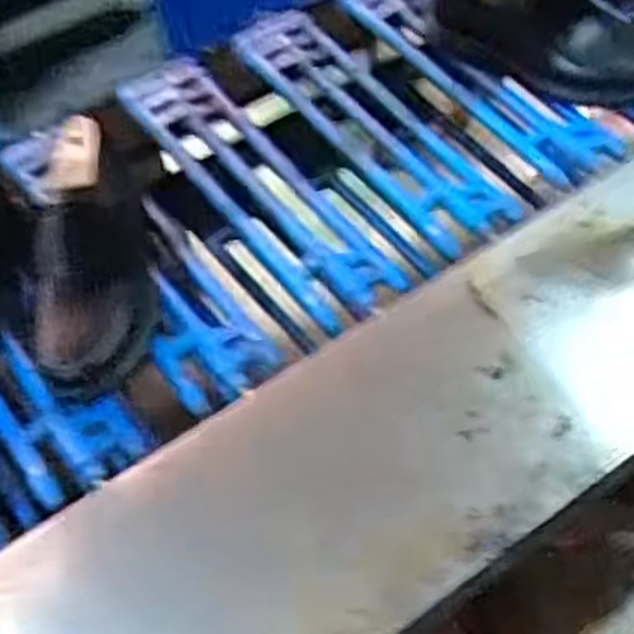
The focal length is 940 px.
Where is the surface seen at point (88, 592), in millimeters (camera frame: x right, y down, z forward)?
(-161, 195, 662)

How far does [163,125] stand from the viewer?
1.064 metres

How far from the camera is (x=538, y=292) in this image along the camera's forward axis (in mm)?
802

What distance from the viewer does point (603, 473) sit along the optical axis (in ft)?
2.266

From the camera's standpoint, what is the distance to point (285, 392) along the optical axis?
0.750 meters

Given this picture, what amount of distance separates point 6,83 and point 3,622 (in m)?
0.384

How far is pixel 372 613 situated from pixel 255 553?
98 millimetres

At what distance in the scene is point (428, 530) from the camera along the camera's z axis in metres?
0.678

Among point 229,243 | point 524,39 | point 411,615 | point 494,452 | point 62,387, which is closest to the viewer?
point 411,615

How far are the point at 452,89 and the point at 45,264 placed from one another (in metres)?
0.501

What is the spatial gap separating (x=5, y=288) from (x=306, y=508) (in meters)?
0.348

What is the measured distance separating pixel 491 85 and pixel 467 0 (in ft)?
0.278

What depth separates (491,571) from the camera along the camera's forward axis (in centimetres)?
66.3

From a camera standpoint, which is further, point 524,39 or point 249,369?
point 524,39

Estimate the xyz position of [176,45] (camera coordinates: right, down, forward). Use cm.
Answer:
(-7.0, -13.5, 49.8)

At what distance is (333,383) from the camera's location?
0.752m

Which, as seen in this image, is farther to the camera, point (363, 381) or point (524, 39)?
point (524, 39)

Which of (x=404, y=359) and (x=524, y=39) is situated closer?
(x=404, y=359)

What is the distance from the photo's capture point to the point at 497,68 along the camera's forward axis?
962mm

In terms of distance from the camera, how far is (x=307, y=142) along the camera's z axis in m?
1.298

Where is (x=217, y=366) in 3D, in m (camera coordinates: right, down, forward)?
(-0.085, 0.045, 0.826)

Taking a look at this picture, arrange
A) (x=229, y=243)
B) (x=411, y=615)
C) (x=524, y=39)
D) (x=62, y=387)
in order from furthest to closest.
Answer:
(x=229, y=243), (x=524, y=39), (x=62, y=387), (x=411, y=615)

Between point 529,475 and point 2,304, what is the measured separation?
1.586 ft
